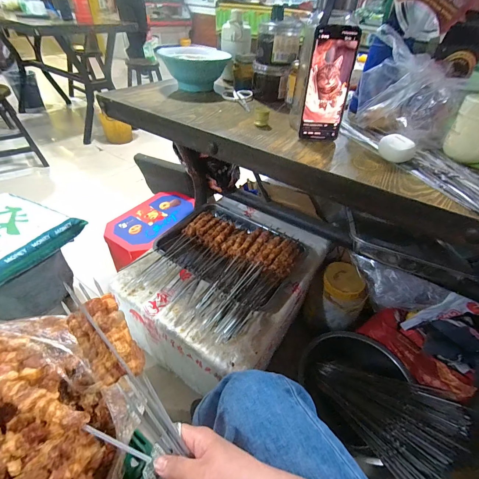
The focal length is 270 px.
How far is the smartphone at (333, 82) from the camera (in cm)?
46.1
